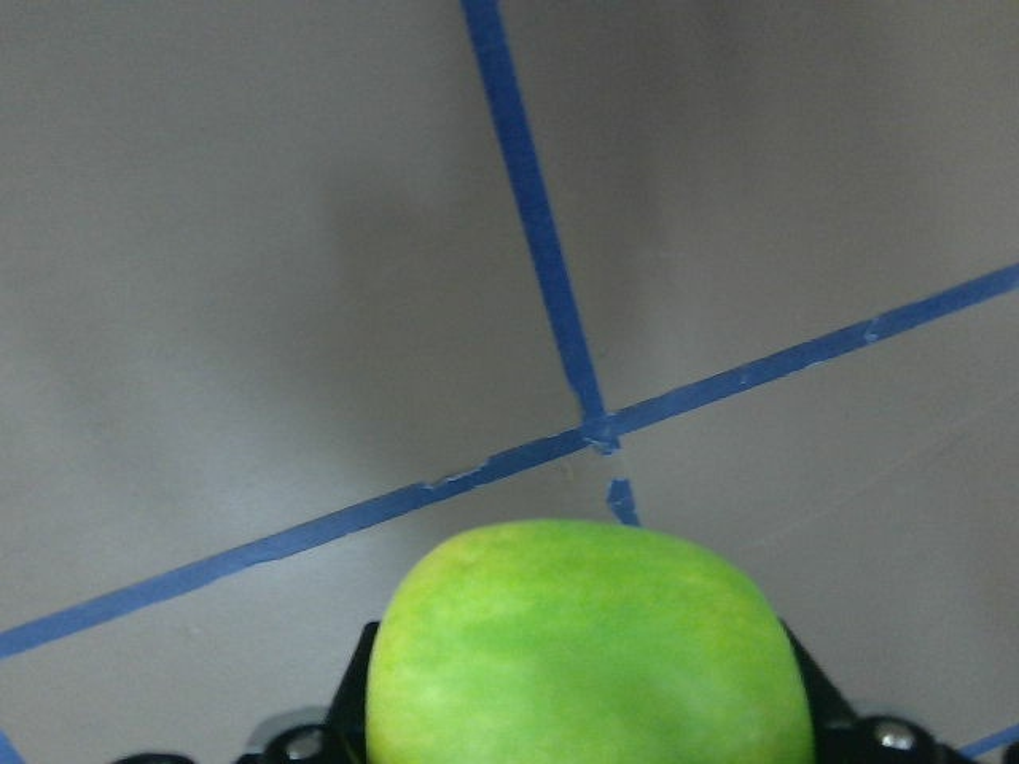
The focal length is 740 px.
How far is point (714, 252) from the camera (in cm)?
24.9
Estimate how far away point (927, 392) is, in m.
0.285
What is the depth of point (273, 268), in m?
0.226
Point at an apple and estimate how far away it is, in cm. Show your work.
Pixel: (538, 640)
Opposite edges: (376, 641), (787, 641)
Span in the image = 787 - 376 = 411 px
Real span: about 7.5 cm
Distance = focal length * real span / span in the image = 740 * 7.5 / 411 = 13.5 cm
